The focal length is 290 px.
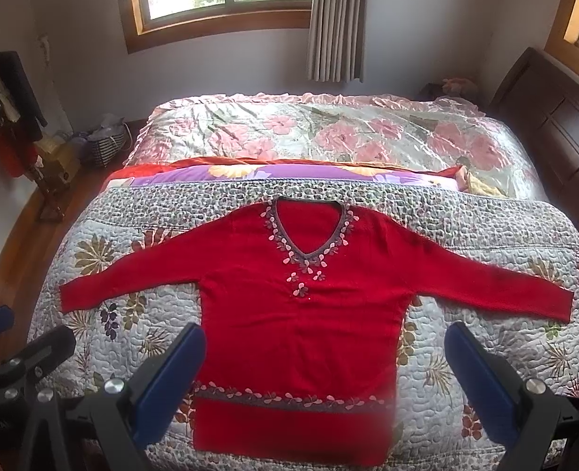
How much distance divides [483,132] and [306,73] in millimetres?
1274

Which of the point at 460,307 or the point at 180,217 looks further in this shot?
the point at 180,217

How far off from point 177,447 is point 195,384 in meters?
0.153

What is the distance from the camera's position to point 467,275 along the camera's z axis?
56.7cm

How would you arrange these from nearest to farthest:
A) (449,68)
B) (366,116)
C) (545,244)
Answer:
(545,244), (366,116), (449,68)

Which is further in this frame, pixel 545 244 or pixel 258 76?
pixel 258 76

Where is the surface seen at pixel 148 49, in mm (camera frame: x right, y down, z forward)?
(-1108, -1392, 1659)

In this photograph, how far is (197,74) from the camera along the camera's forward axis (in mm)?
1849

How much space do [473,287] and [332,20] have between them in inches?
65.94

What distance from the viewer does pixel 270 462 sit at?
42.2 centimetres

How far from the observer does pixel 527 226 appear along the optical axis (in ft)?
1.851

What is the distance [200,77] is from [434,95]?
66.95 inches

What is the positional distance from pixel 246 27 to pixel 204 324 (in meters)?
1.865

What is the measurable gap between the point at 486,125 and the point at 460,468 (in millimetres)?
1394

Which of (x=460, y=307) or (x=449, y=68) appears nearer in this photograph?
(x=460, y=307)

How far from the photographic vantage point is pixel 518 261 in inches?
20.93

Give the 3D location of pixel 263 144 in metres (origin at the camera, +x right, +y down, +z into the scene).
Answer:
(-0.123, -0.407, 1.247)

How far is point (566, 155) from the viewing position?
775 millimetres

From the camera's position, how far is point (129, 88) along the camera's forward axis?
1907 mm

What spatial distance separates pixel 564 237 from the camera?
1.660ft

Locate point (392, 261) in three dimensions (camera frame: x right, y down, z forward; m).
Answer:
(0.225, 0.056, 0.604)

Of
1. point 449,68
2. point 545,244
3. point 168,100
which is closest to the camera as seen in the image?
point 545,244

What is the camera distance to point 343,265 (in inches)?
24.07
